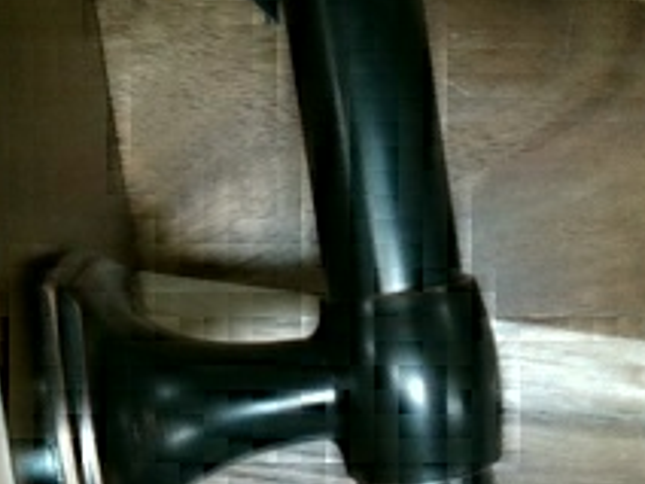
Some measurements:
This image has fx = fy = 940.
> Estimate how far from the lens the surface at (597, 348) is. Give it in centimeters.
Roughly 21 centimeters
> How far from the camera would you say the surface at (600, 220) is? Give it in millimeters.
Roughly 205 millimeters
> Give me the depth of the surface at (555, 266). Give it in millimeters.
Roughly 205 millimeters
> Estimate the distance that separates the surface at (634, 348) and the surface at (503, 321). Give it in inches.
Roughly 1 inch
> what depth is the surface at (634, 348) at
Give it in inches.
Roughly 8 inches
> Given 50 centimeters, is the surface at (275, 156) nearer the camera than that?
Yes
